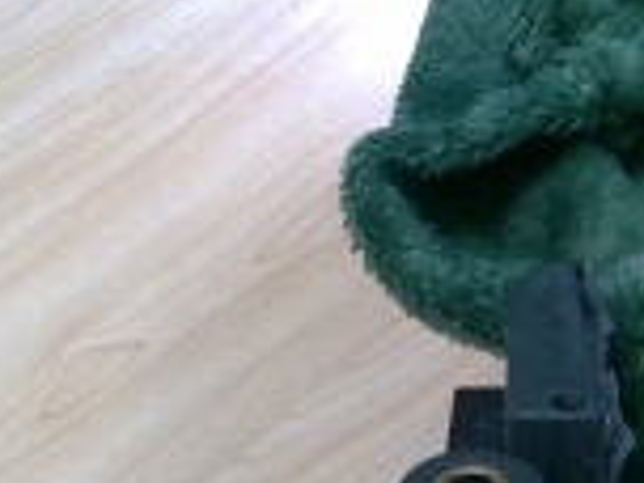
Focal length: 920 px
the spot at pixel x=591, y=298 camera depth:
9.4 centimeters
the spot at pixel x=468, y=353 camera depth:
24.0 centimeters
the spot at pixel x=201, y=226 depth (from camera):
29.3 centimeters
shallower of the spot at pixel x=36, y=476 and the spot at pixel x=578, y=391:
the spot at pixel x=578, y=391
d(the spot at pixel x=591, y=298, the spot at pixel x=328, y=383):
15.8 centimeters
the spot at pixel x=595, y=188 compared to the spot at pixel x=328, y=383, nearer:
the spot at pixel x=595, y=188
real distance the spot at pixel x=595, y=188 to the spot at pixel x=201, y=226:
19.8 centimeters
